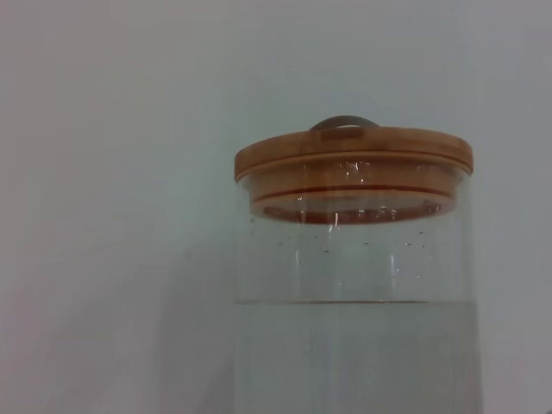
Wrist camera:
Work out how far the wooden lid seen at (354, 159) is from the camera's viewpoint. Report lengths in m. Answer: approx. 0.273 meters
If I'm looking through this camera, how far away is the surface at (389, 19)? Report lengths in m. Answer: approx. 0.505 meters
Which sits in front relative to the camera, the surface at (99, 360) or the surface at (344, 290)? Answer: the surface at (344, 290)
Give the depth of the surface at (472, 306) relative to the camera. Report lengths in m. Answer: approx. 0.524 meters
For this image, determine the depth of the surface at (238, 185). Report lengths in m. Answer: approx. 0.336 meters
